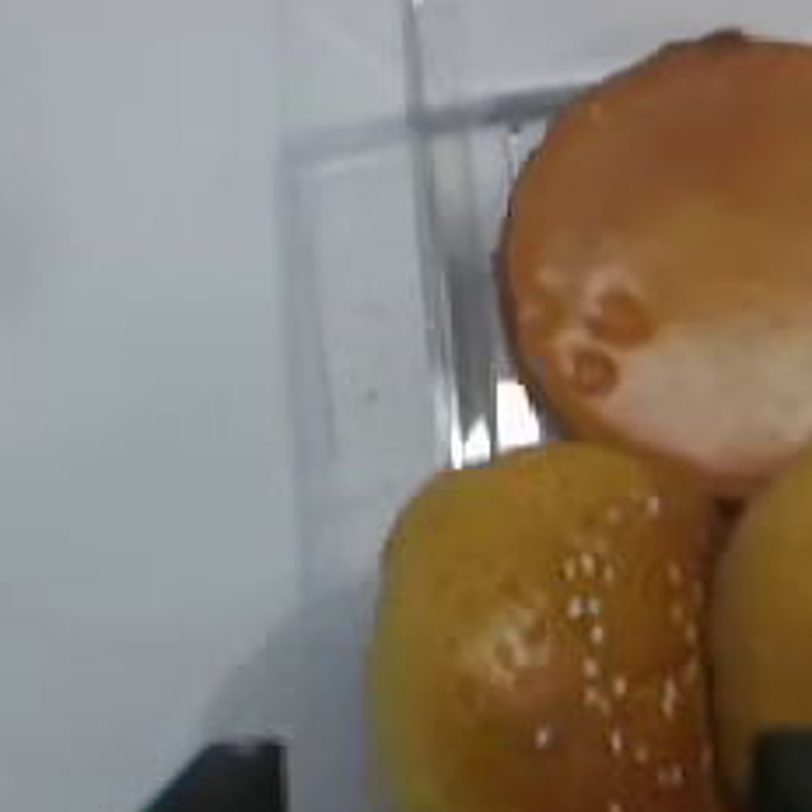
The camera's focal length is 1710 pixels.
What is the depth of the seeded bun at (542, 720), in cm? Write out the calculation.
Actual span: about 5.3 cm
Endpoints: (373, 729), (709, 712)
Span in pixels = sqrt((709 - 373)^2 + (729 - 712)^2) = 336 px
Distance from the camera = focal length * actual span / span in pixels = 1710 * 5.3 / 336 = 27.0 cm
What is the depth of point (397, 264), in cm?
34.8
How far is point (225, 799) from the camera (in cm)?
10.6
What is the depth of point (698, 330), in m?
0.312
